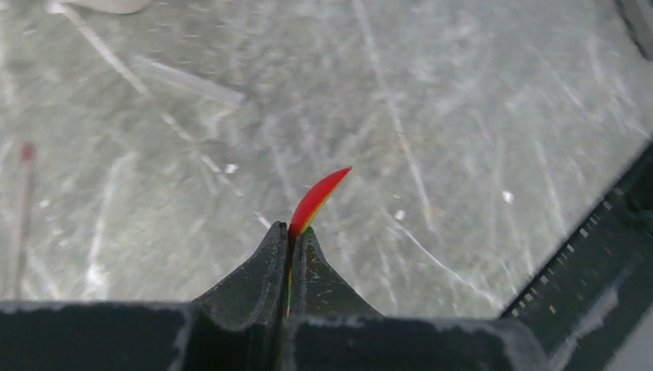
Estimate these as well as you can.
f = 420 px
### In terms of distance to the camera, which is greater: the spot at (367, 211) or the thin red-tipped stick at (23, 201)?
A) the thin red-tipped stick at (23, 201)
B) the spot at (367, 211)
B) the spot at (367, 211)

### Which of the spot at (299, 64) or the spot at (70, 272) is the shorter distance from the camera?
A) the spot at (70, 272)
B) the spot at (299, 64)
A) the spot at (70, 272)

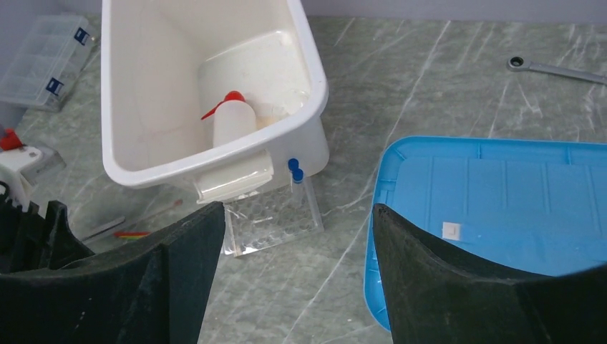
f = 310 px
### In terms of distance to the camera, which is greater: the wrench at (552, 68) or the spot at (152, 296)?
A) the wrench at (552, 68)
B) the spot at (152, 296)
A) the wrench at (552, 68)

### Which of the spot at (92, 136) or the blue lid at (501, 193) is the shorter distance from the camera?
A) the spot at (92, 136)
B) the blue lid at (501, 193)
B) the blue lid at (501, 193)

